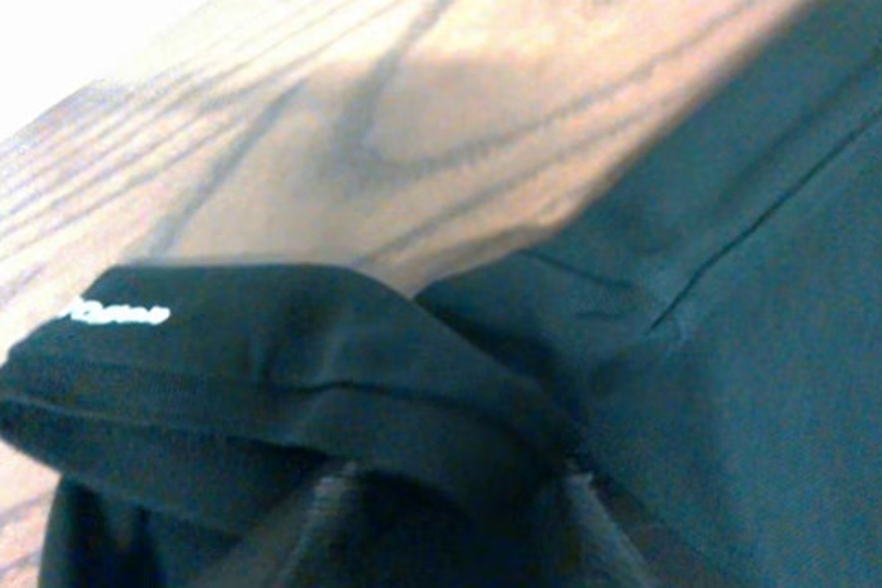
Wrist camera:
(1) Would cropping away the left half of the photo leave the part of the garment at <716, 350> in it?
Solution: yes
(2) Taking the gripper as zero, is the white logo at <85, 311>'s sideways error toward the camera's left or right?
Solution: left
